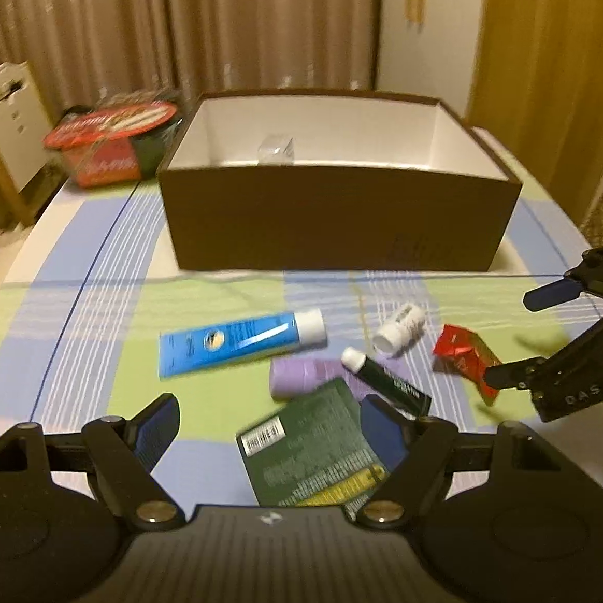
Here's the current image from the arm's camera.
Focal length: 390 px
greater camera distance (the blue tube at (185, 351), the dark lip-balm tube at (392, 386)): The blue tube.
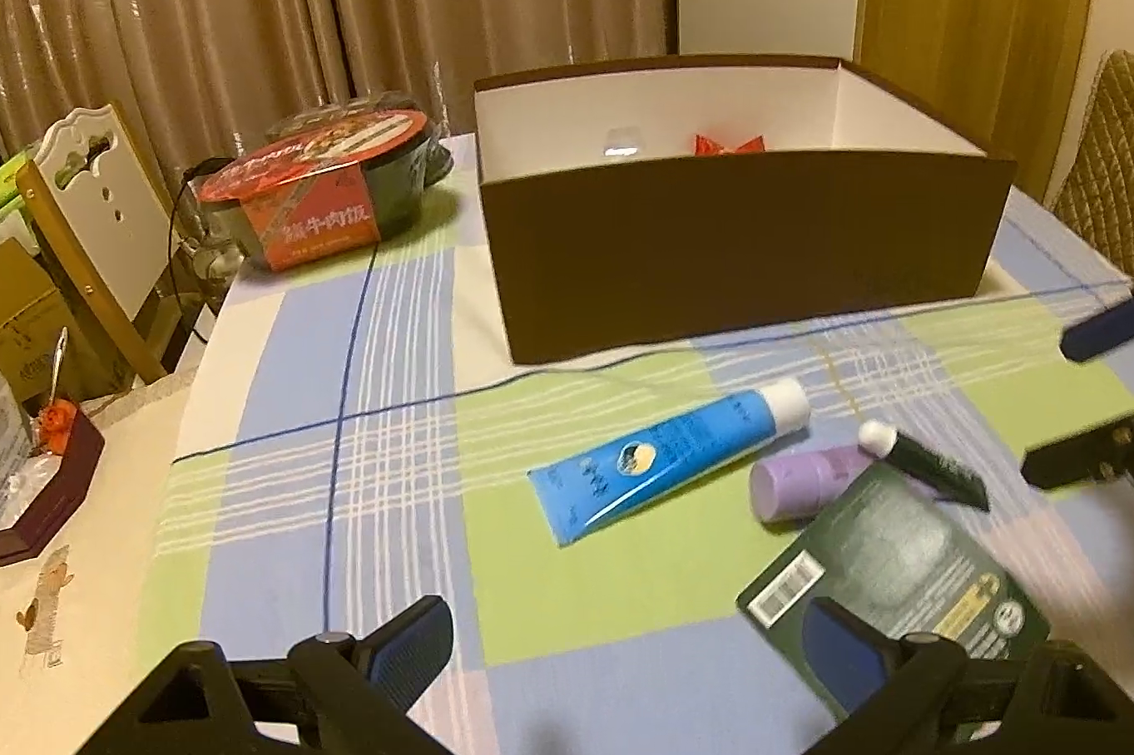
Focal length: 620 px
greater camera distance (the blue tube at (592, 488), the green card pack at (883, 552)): The blue tube.
